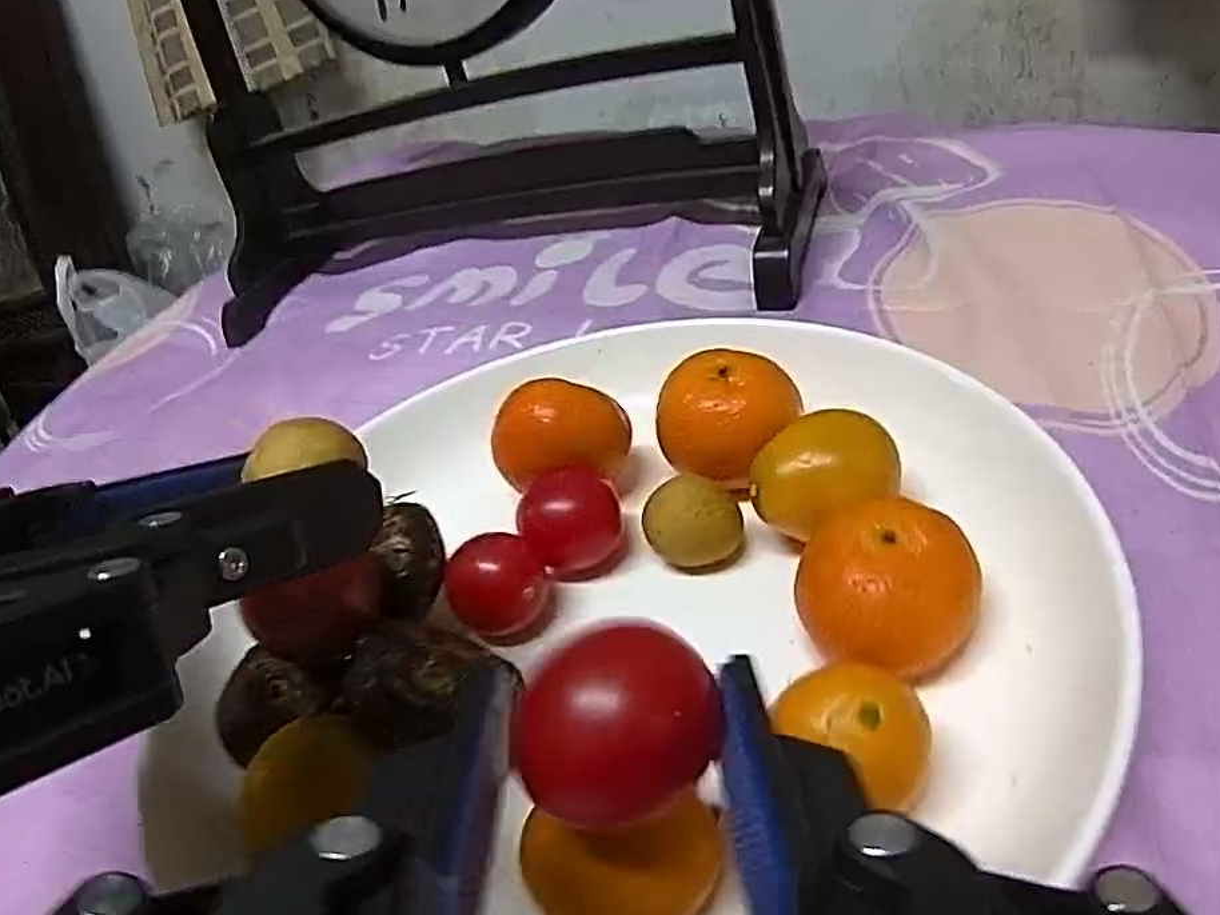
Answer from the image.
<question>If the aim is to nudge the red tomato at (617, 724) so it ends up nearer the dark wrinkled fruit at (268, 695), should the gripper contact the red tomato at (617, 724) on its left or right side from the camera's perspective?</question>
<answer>Right.</answer>
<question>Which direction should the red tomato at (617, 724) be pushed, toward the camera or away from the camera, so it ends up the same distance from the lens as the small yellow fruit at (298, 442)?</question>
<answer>Away from the camera.</answer>
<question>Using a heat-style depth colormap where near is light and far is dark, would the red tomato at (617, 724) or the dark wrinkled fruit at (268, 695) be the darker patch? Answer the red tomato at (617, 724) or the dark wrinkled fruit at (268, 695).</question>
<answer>The dark wrinkled fruit.</answer>
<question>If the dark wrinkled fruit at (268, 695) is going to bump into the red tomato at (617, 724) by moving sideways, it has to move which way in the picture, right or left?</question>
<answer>Right.</answer>
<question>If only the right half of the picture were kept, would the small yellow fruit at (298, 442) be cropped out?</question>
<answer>Yes.</answer>
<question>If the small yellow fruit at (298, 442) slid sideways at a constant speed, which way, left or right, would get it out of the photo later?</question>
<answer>Right.</answer>
